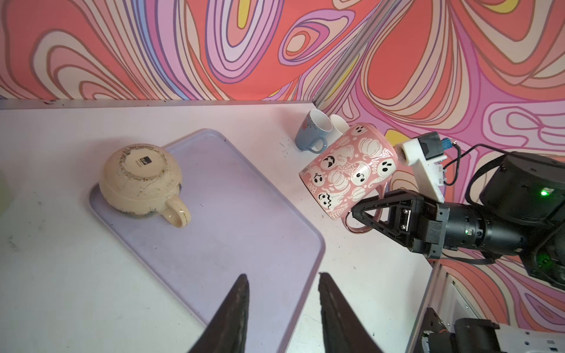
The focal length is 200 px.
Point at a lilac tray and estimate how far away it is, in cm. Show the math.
Location: (248, 233)
Endpoints: (169, 289), (273, 185)
Span in the image = sqrt((273 - 169)^2 + (289 - 185)^2) = 147 px
Actual span ≈ 27.0 cm
Depth = focal length * actual span / span in the image = 200 * 27.0 / 147 = 36.7 cm
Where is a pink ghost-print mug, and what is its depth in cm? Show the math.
Location: (354, 168)
Endpoints: (324, 210), (394, 150)
Span in the image = sqrt((394 - 324)^2 + (210 - 150)^2) = 92 px
Actual span ≈ 11.5 cm
Depth = focal length * actual span / span in the image = 200 * 11.5 / 92 = 25.0 cm
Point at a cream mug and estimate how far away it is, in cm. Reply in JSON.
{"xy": [142, 175], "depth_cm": 26.2}
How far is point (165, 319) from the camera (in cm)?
26.9
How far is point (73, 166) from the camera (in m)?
0.306
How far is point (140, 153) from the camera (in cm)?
27.4
